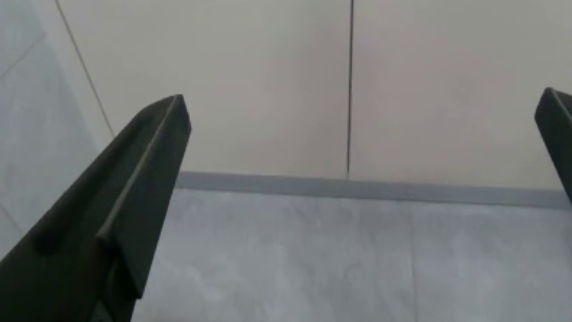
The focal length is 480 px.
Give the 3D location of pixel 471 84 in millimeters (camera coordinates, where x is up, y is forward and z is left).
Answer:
(111, 663, -269)

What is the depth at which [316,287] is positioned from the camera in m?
0.854

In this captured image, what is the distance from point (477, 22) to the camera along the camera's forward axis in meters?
0.587

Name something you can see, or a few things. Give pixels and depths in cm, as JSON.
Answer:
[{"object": "cabinet doors", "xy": [361, 7], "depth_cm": 59.5}]

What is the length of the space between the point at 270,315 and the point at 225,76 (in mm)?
413

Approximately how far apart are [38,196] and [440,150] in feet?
2.030

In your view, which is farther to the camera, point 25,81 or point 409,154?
point 409,154

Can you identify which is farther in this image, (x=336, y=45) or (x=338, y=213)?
(x=338, y=213)

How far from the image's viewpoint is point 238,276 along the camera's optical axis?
0.886 m

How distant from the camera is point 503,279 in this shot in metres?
0.822

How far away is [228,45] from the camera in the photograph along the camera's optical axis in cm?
66.3

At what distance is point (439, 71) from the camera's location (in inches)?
25.77

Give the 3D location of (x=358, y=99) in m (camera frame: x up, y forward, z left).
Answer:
(0.095, 0.712, -0.109)

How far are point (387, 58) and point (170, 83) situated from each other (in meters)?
0.329

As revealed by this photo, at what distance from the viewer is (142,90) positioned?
0.745 metres

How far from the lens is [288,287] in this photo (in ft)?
2.822

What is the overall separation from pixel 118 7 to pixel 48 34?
0.391 ft
